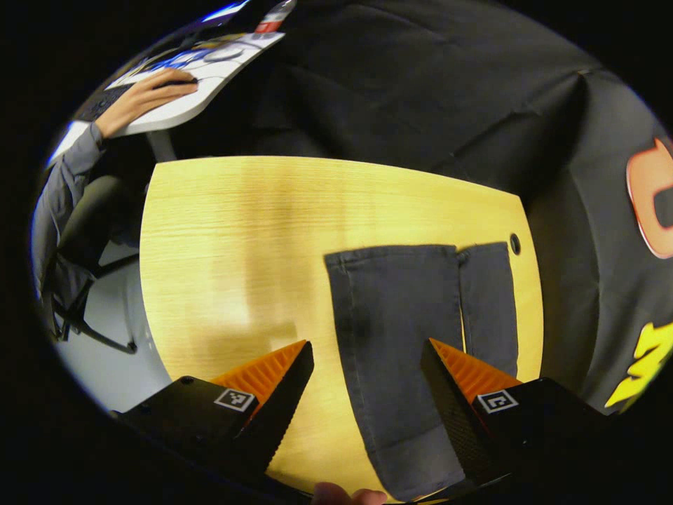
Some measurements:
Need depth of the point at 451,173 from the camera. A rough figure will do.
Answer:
24 inches
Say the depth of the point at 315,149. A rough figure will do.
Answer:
29 inches
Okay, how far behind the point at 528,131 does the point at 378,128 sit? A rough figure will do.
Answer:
9 inches
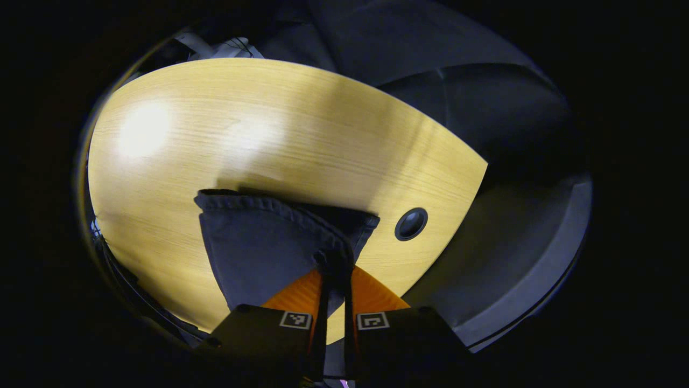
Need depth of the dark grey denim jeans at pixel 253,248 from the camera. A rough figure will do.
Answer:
6 inches
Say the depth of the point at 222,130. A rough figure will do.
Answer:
4 inches
